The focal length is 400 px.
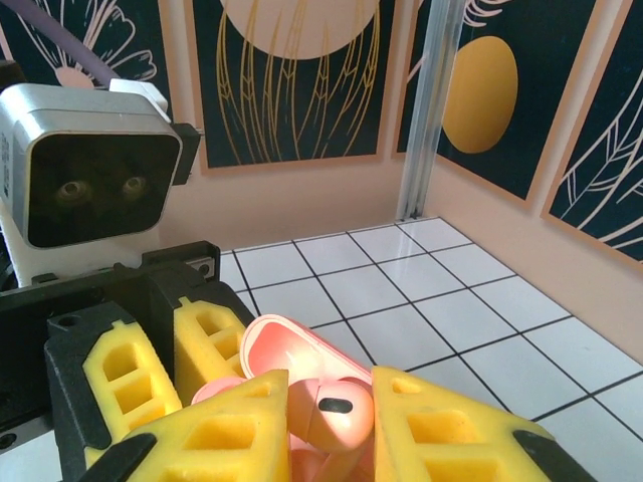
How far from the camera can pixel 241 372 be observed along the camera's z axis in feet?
0.424

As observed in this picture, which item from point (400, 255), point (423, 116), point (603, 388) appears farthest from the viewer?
point (423, 116)

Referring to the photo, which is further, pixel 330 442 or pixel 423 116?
pixel 423 116

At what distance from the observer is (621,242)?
1.537 feet

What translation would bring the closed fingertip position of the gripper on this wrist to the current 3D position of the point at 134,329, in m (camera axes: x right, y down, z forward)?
(-0.061, -0.008, 0.030)

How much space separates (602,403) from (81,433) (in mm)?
496

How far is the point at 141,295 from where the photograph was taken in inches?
5.89

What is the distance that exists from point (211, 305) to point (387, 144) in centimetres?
65.5

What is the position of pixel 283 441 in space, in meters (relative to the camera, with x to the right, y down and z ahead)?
(-0.006, 0.032, 0.065)

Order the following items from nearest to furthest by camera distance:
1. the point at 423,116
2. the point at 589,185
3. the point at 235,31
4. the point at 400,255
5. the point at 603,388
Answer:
the point at 603,388 < the point at 589,185 < the point at 235,31 < the point at 400,255 < the point at 423,116

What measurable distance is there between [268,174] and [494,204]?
376 mm

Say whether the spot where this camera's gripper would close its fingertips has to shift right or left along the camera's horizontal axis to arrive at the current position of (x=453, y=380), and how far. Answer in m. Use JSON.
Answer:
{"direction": "right", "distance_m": 0.144}

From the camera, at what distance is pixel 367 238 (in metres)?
0.688

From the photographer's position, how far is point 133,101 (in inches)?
4.68

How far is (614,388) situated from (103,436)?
52.0 cm

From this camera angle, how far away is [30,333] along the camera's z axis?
124mm

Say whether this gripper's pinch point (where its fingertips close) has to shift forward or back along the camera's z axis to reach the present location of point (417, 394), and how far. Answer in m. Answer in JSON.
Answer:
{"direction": "back", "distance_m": 0.017}

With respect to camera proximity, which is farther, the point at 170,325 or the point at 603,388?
the point at 603,388

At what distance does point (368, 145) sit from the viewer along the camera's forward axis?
2.388 feet

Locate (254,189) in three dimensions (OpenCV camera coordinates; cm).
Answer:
(-11.4, -9.6, 68.0)

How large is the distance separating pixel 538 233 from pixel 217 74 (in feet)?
1.704

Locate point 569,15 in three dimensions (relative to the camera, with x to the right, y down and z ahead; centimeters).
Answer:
(30.6, -28.3, 48.5)

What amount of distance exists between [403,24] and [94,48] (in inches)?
18.03

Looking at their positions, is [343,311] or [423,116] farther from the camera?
[423,116]

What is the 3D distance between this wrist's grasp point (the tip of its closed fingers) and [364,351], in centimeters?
38.5

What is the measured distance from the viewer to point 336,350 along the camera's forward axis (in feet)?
0.344

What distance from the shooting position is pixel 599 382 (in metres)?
0.441
